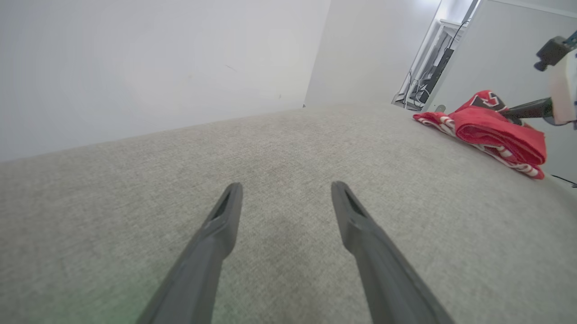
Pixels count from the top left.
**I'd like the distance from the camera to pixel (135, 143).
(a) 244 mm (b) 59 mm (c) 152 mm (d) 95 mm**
c

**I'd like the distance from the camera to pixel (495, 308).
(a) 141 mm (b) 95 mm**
b

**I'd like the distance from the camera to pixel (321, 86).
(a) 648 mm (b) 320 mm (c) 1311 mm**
a

